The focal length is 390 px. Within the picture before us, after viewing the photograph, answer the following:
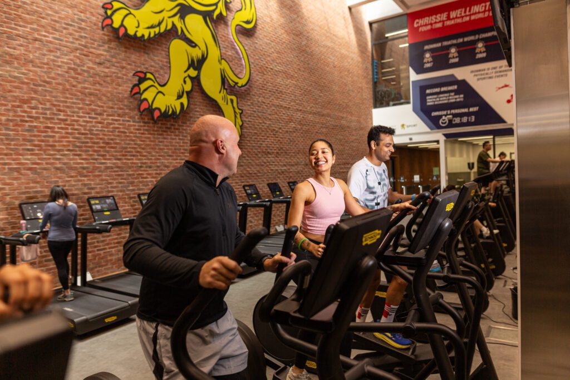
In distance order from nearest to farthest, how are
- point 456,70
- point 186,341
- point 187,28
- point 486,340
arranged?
point 186,341 < point 486,340 < point 187,28 < point 456,70

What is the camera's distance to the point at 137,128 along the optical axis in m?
6.18

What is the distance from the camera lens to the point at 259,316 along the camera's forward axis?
4.07 feet

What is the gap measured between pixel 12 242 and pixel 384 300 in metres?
3.75

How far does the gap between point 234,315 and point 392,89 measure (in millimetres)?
10932

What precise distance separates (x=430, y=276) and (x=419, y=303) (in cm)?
31

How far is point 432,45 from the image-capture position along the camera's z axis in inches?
443

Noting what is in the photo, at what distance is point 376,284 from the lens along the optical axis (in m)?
3.14

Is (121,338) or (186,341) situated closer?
(186,341)

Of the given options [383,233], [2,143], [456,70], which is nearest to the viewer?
[383,233]

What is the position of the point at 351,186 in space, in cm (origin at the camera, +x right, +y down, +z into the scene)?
(55, -3, 322)

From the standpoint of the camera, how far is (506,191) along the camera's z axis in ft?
30.5

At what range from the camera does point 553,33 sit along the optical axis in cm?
191

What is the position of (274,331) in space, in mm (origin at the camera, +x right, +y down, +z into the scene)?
(-37, 512, 1420)

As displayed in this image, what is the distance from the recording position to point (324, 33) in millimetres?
11148

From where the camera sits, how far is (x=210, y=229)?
5.12 ft

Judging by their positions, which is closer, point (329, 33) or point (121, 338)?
point (121, 338)

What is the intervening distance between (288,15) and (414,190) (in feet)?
22.1

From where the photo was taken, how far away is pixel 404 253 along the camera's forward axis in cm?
190

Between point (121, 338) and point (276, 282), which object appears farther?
point (121, 338)

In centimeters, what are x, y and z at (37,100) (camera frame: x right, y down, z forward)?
(-315, -113, 499)

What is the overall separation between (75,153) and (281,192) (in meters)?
4.29

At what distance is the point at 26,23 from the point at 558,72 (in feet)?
18.6
